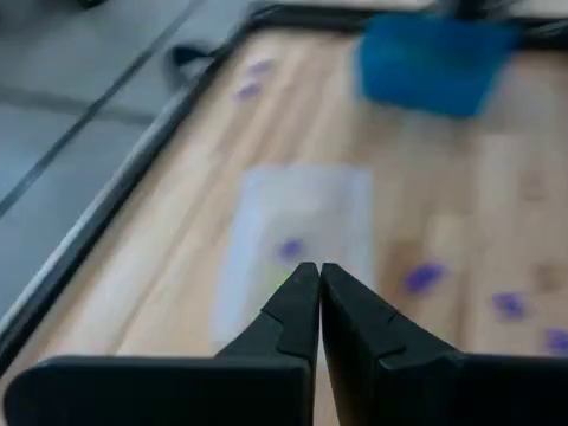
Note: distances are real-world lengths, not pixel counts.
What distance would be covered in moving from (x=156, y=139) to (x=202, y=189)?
0.118 meters

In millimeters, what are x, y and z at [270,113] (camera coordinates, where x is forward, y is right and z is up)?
(561, -20, 146)

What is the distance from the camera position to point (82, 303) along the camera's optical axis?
1.318ft

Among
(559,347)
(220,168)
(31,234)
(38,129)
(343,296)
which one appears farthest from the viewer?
(38,129)

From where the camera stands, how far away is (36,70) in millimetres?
2452

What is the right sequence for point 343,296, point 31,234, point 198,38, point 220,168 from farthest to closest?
point 198,38
point 31,234
point 220,168
point 343,296

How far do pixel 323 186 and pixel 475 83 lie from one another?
0.767 feet

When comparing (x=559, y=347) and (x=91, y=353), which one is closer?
(x=559, y=347)

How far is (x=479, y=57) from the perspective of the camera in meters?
0.536

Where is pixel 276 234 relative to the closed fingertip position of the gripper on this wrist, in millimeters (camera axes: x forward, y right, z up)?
(318, -19, -4)

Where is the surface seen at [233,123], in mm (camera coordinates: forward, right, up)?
(556, -73, 129)

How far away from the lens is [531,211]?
1.358 feet

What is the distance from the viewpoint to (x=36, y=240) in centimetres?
158.3

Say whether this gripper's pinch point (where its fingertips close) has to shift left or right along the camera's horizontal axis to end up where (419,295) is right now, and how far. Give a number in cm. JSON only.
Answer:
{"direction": "right", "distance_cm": 12.1}

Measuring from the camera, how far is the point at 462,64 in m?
0.556

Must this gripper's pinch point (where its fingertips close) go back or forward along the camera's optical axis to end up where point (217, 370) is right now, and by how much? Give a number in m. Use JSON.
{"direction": "back", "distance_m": 0.074}

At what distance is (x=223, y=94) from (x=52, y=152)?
1.708m

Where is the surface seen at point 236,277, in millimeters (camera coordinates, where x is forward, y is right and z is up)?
(398, -50, -67)

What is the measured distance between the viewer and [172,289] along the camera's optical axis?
1.316 ft

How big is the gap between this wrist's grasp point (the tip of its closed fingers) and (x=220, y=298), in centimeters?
28.9

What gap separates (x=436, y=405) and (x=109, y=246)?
457mm

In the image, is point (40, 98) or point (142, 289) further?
point (40, 98)

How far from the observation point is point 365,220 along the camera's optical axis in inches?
16.88

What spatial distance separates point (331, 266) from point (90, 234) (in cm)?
41.3

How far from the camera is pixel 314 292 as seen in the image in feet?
0.272

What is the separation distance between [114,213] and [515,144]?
50.4 cm

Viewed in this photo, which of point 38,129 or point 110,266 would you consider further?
point 38,129
